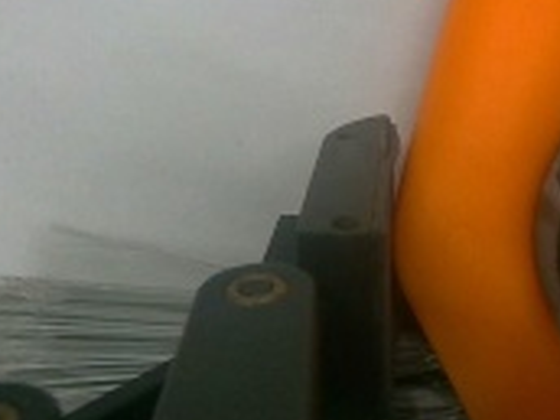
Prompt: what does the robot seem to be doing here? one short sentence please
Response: the gripper seems to be reaching for or lining up with a smooth orange object.

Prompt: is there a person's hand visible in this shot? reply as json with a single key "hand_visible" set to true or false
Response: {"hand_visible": false}

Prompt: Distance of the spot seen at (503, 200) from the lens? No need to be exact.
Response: 84 millimeters.

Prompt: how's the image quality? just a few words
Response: blurry, low-res and a bit dim

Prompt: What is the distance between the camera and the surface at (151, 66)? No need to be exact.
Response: 116 millimeters.

